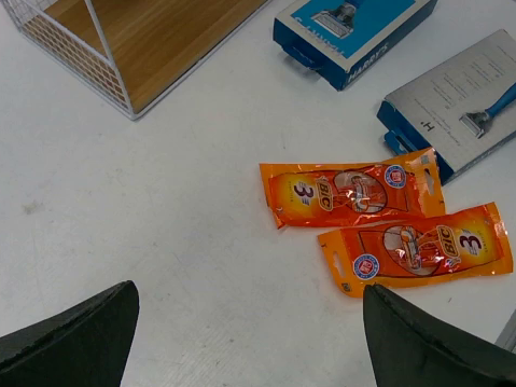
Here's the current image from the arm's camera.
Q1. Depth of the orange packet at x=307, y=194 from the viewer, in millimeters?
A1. 429 millimeters

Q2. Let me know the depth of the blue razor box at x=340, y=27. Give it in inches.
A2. 19.4 inches

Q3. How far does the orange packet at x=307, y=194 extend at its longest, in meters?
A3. 0.181 meters

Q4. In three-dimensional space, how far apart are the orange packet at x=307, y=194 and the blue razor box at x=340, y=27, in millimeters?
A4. 218 millimeters

